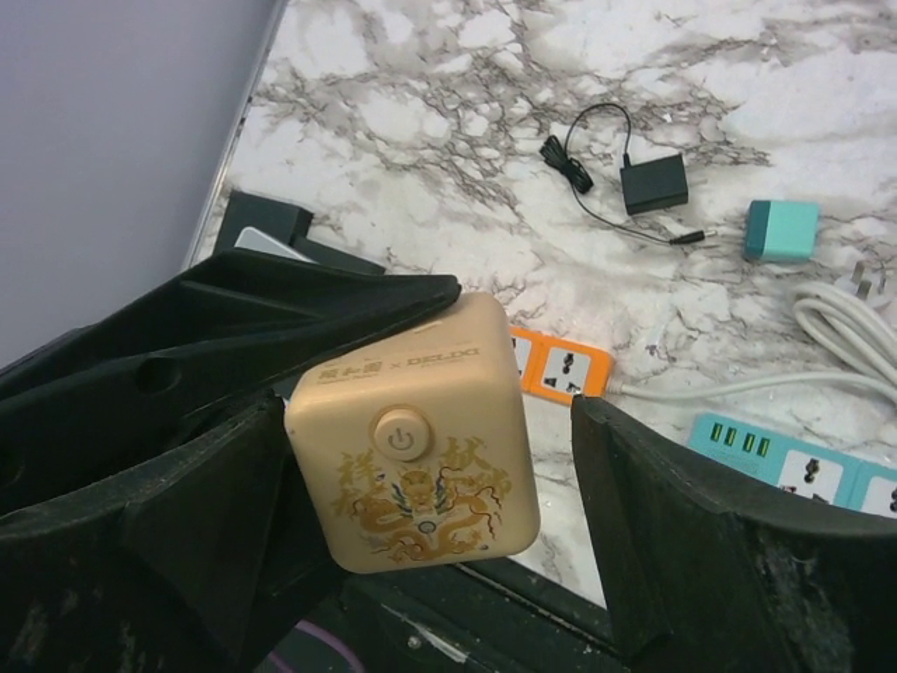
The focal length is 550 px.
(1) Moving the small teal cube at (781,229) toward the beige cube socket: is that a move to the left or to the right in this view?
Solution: Left
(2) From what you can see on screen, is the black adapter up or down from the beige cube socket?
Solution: Up
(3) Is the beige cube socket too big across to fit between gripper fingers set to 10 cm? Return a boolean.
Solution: False
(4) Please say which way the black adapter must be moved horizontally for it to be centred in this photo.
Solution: Left
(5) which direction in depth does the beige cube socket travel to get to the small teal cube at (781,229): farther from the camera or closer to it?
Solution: Farther
